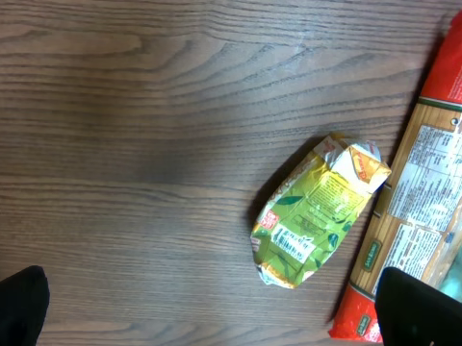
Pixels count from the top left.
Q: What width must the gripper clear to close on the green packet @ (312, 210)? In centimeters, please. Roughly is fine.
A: 7 cm.
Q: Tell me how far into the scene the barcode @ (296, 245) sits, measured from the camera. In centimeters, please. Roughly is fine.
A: 26 cm.
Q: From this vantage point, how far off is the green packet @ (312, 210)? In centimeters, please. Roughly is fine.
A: 25 cm.
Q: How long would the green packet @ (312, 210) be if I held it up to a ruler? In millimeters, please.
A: 136 mm.
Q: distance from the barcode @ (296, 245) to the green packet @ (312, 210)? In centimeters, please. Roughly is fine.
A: 3 cm.
